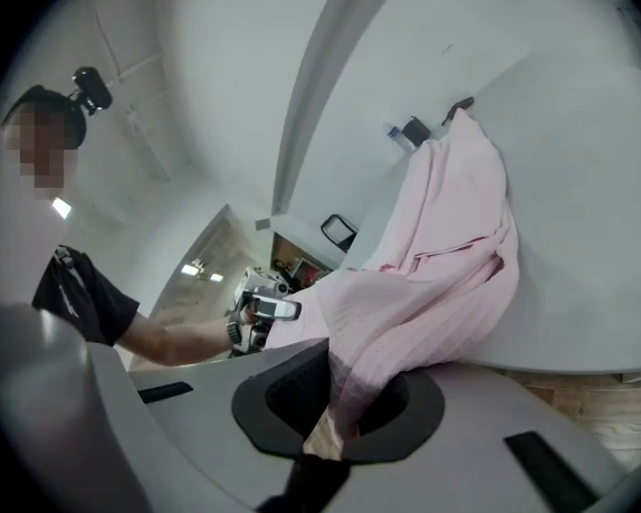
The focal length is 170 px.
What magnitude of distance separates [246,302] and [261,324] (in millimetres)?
45

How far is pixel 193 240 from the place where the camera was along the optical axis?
6.529 ft

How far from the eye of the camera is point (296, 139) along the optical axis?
1.09 meters

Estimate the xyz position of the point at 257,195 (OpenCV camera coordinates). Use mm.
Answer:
(-733, -700, 1845)

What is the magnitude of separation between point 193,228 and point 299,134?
1878mm

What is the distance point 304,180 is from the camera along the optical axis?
4.808ft

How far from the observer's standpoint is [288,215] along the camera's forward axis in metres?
2.21

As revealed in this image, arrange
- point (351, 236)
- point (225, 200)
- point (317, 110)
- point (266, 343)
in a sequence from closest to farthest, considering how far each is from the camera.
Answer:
point (266, 343) → point (317, 110) → point (351, 236) → point (225, 200)

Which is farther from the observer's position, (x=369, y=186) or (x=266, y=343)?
(x=369, y=186)

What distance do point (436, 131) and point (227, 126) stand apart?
57.68 inches

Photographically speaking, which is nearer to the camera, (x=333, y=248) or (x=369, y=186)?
(x=369, y=186)

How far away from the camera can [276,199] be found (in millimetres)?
1850

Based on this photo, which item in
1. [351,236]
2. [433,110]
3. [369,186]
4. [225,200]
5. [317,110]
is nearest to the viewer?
[433,110]

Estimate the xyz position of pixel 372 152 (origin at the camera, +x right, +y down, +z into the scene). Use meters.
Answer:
(0.308, -0.644, 0.911)

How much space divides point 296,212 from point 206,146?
1281mm

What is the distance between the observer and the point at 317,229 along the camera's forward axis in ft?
7.05

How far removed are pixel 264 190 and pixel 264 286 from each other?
1652 mm

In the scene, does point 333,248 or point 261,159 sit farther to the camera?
point 333,248

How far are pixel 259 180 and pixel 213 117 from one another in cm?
69.9

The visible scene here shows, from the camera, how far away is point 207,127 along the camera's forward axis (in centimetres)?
119.8

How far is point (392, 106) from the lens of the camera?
0.62 meters

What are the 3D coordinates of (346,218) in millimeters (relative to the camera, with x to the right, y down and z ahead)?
(256, -377, 1629)

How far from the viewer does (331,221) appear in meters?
1.78
